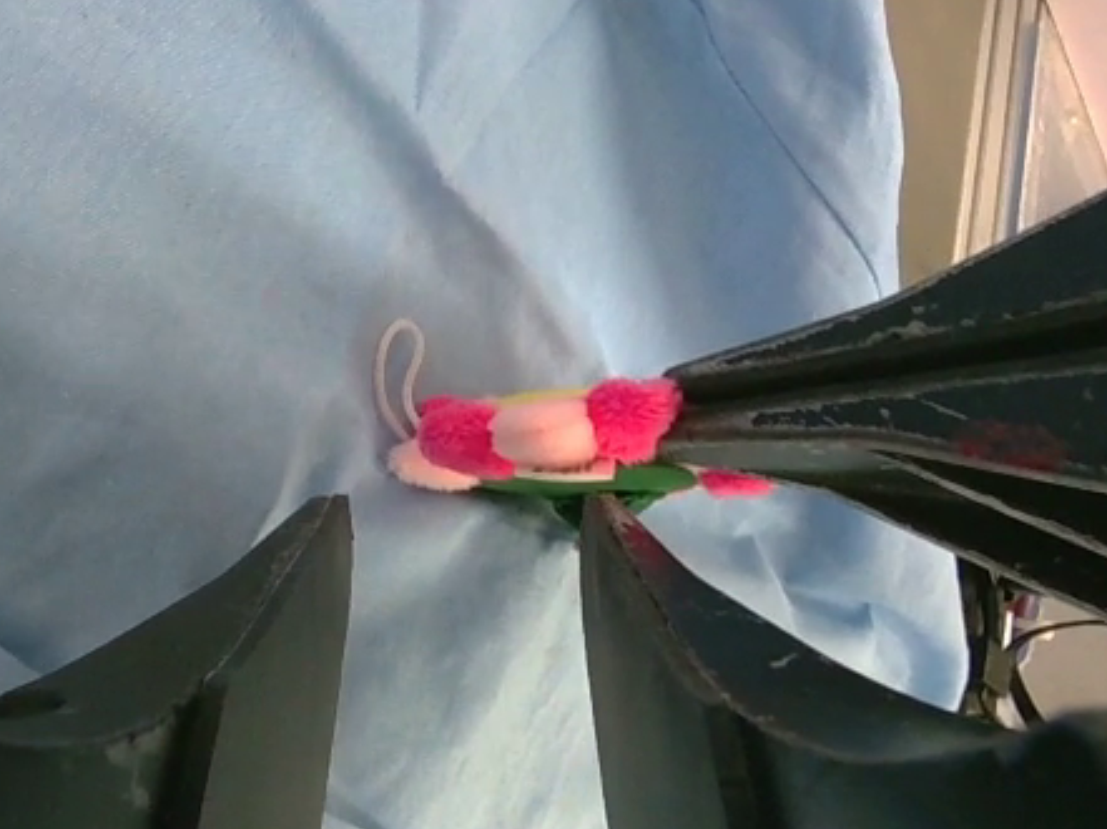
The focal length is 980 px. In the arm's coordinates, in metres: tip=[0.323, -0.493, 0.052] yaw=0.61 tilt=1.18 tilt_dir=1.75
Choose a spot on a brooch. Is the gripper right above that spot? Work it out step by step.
Brooch: pixel (540, 435)
Going straight down, the gripper lands at: (348, 516)
Error right in the picture ≈ 0.010 m
Error up in the picture ≈ 0.013 m
Picture right, in the arm's axes = (cos(yaw), sin(yaw)) = (cos(0.61), sin(0.61)) = (0.820, 0.573)
Picture up, in the arm's axes = (-sin(yaw), cos(yaw)) = (-0.573, 0.820)
Move = error right × picture right + error up × picture up = 0.010 × (0.820, 0.573) + 0.013 × (-0.573, 0.820) = (0.001, 0.016) m
Goal = tip + move = (0.323, -0.493) + (0.001, 0.016) = (0.324, -0.477) m
Distance to move = √(0.001² + 0.016²) = 0.016 m
Lined up (within 0.02 m)? 0.016 < 0.02, so yes
